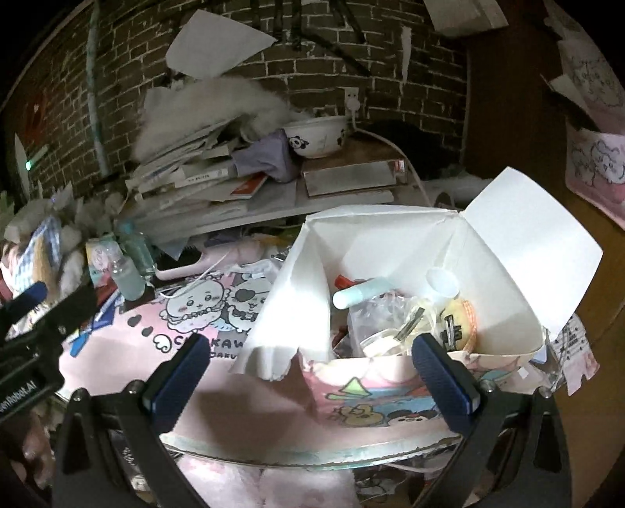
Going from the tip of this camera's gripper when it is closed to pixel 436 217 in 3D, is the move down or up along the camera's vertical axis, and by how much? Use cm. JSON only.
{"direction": "up", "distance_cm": 8.1}

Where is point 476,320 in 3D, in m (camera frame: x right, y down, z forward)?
(0.152, 0.051, 0.179)

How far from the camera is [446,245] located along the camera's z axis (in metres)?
0.215

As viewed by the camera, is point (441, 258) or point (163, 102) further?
point (163, 102)

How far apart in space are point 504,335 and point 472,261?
7.5 cm

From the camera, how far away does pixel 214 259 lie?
365 mm

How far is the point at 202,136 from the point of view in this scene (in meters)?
0.331

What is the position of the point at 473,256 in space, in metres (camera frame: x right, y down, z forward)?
(0.145, -0.007, 0.180)

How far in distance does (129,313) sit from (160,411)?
14.08 inches

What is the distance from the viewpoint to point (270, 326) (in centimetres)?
14.0

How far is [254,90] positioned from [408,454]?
2.080 ft

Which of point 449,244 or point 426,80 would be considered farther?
point 426,80

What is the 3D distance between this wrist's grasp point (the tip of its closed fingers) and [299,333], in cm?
2.0

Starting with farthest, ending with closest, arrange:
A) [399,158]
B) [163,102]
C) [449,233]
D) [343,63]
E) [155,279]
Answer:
[343,63], [163,102], [155,279], [399,158], [449,233]

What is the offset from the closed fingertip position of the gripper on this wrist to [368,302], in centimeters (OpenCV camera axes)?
(4.7, -0.4, 7.1)

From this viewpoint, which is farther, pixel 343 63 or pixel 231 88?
pixel 343 63

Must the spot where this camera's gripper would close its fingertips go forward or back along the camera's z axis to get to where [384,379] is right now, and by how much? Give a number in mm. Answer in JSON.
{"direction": "back", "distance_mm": 19}

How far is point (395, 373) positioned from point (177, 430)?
9.23 inches

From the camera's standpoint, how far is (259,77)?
48.1cm

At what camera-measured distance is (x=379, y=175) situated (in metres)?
0.335

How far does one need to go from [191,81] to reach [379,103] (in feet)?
1.736

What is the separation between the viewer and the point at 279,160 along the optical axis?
37.1 cm

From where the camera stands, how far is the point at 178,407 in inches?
2.63

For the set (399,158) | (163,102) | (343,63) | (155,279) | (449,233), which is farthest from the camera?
(343,63)

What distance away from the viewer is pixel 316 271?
20.9 centimetres

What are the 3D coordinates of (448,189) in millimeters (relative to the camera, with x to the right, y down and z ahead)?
(254, -140, 378)

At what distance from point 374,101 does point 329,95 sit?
0.404ft
